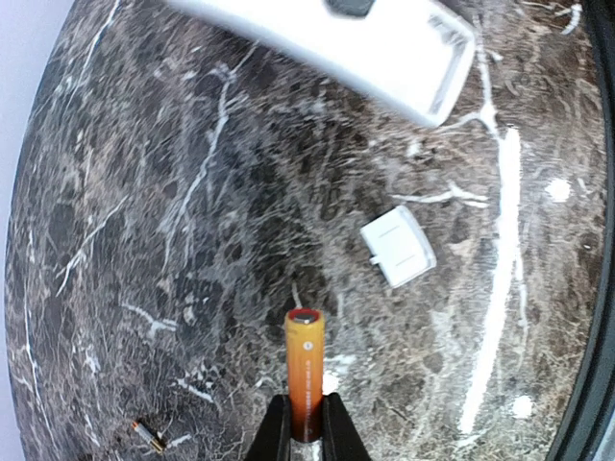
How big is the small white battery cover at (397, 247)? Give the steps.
Real size ~ 4.9 cm
Edges: (379, 217), (415, 277)
Apparent size = sqrt((415 - 379)**2 + (277 - 217)**2) = 70 px
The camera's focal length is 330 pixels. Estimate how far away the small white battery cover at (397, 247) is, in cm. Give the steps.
Depth = focal length * real size / apparent size = 330 * 4.9 / 70 = 23.1 cm
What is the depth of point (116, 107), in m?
0.308
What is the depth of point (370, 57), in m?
0.111
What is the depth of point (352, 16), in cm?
10.5
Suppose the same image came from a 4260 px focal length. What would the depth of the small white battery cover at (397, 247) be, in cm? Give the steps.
Depth = focal length * real size / apparent size = 4260 * 4.9 / 70 = 298.2 cm
